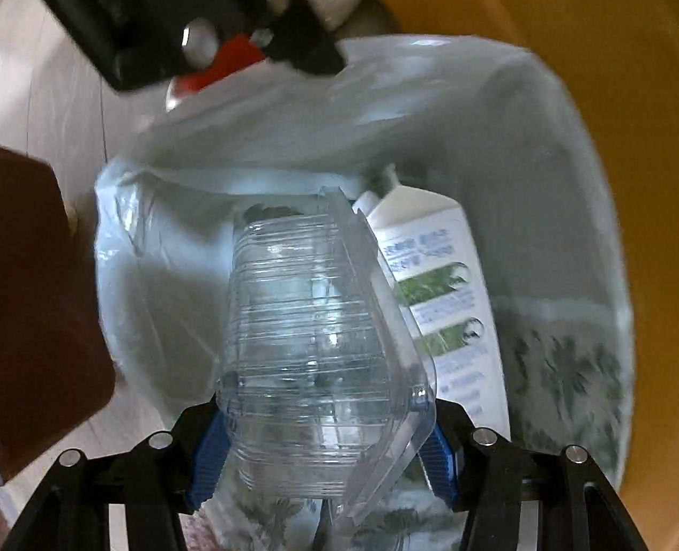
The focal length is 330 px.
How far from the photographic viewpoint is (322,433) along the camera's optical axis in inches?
3.53

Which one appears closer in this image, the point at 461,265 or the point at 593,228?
the point at 593,228

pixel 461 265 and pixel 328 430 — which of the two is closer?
pixel 328 430

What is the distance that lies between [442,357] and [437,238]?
2.45 inches

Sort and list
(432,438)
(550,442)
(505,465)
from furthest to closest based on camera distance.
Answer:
1. (550,442)
2. (432,438)
3. (505,465)

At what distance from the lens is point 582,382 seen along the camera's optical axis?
12.2cm

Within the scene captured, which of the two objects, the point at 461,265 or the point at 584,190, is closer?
the point at 584,190

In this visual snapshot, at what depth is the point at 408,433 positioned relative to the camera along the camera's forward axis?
84mm

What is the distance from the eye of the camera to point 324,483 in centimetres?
10.7

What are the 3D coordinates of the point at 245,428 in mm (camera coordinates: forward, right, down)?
(89, -28, 46)

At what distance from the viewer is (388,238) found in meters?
0.161

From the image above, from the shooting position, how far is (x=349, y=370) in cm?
8.4

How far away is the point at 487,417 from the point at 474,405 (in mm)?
14

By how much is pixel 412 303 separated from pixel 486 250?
0.161ft

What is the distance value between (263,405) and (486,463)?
6.2 centimetres

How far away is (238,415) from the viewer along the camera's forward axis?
3.40 inches

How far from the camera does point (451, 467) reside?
0.071m

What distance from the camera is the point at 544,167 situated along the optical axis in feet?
0.364

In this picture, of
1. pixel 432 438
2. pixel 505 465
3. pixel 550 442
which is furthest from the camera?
pixel 550 442

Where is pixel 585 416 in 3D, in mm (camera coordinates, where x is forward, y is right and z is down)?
(120, 124, 68)

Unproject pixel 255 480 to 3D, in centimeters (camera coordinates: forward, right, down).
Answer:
(10.7, -3.2, 7.9)

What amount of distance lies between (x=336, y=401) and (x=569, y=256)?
11.6 centimetres

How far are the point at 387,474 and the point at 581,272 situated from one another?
4.45 inches
